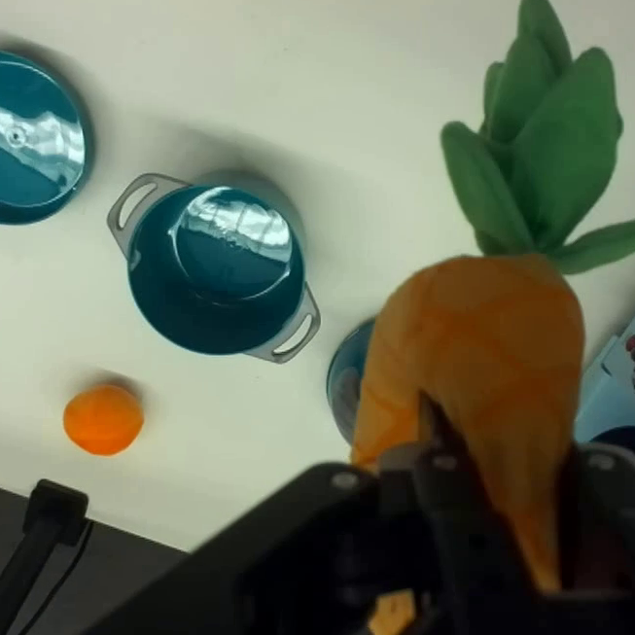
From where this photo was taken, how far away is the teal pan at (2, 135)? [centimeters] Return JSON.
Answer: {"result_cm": 48.6}
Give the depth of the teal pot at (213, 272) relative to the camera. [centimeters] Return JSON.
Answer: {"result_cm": 52.9}
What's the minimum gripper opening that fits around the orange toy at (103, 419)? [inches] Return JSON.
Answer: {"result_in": 2.4}
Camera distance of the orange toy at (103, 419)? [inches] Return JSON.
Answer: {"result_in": 21.4}
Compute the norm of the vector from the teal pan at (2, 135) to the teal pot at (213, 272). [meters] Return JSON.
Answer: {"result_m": 0.168}
